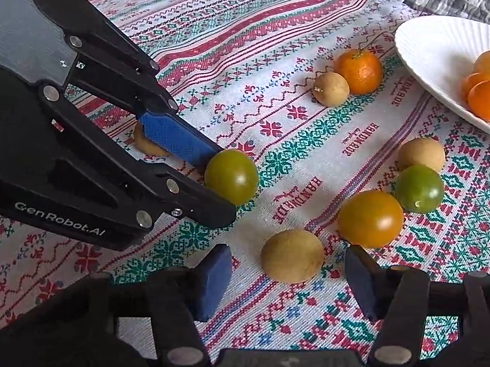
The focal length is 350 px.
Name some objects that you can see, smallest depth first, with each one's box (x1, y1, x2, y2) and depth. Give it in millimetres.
- small brown potato: [261, 229, 325, 284], 151 mm
- small brown potato: [133, 122, 169, 157], 195 mm
- small brown potato: [398, 138, 446, 173], 199 mm
- small brown potato: [312, 72, 350, 107], 244 mm
- orange tomato: [334, 50, 383, 95], 252 mm

